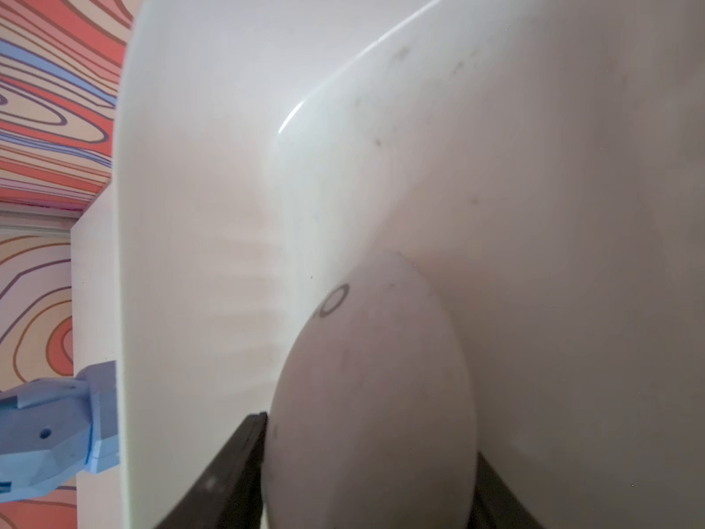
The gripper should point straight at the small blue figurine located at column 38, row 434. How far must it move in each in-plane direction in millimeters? 167 left, 55 down
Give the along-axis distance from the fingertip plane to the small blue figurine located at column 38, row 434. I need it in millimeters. 37
